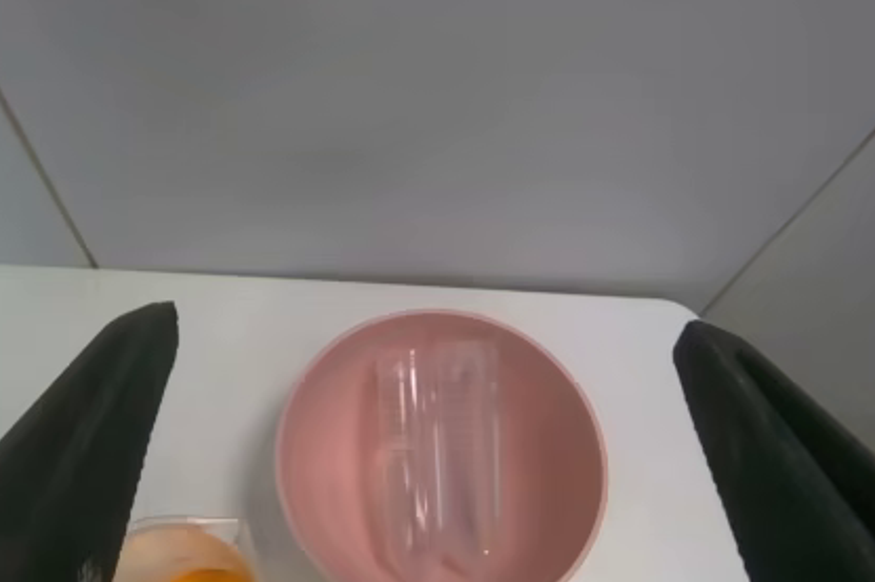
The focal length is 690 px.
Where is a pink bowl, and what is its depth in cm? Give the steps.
Location: (583, 503)
Edge pixels: (276, 468), (604, 468)
Span in the image = 604 - 276 = 328 px
Real span ~ 14.6 cm
Distance from the camera = focal length * real span / span in the image = 690 * 14.6 / 328 = 30.7 cm
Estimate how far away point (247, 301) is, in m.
0.418
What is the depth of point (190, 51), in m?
0.278
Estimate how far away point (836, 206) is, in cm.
35.6
